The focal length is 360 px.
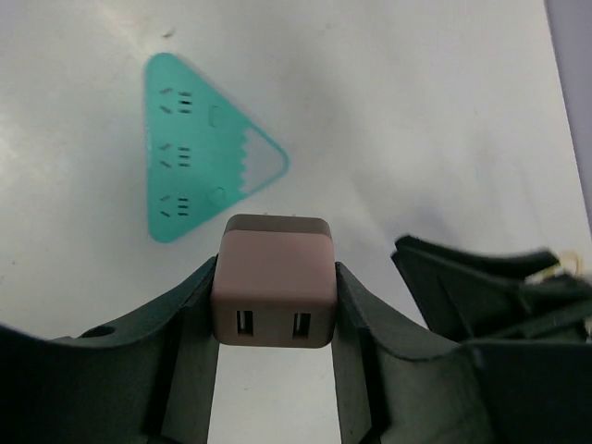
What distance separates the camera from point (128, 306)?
34.7cm

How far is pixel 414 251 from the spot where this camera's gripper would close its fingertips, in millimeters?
150

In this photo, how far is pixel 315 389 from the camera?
49.3 cm

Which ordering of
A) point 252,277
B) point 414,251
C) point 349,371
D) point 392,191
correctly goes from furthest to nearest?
1. point 392,191
2. point 414,251
3. point 252,277
4. point 349,371

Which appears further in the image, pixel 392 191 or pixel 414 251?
pixel 392 191

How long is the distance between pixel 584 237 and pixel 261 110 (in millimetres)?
664

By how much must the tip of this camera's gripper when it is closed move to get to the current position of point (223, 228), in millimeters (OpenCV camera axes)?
(-65, -13, 212)

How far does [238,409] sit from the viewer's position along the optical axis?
1.467ft

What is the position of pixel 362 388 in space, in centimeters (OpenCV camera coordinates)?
(1.4, 3.5, 7.5)

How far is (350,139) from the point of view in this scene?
0.388 m

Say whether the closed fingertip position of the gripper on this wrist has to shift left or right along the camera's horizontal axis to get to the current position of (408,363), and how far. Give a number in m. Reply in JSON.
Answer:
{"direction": "right", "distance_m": 0.021}

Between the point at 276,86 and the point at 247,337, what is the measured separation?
27.4 centimetres

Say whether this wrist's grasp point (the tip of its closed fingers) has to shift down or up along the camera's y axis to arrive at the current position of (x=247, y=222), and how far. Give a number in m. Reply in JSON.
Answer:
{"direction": "up", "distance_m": 0.018}

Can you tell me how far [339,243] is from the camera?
1.405 ft

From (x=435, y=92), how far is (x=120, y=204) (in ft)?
1.164

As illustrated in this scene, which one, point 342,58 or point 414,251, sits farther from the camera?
point 342,58

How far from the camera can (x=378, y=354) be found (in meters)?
0.063

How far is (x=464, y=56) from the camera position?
1.358 feet

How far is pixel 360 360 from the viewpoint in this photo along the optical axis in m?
0.078

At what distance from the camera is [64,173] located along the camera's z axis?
0.290 meters

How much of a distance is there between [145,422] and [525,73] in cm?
56.1

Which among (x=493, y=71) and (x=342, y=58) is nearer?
(x=342, y=58)

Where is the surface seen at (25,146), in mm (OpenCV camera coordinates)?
(-206, -59, 274)

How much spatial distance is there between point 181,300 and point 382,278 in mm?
409

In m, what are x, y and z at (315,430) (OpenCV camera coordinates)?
(0.031, 0.299, 0.521)

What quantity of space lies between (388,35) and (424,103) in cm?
8.8

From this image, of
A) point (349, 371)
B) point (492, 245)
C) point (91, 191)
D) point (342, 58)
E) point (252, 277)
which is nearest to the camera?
point (349, 371)
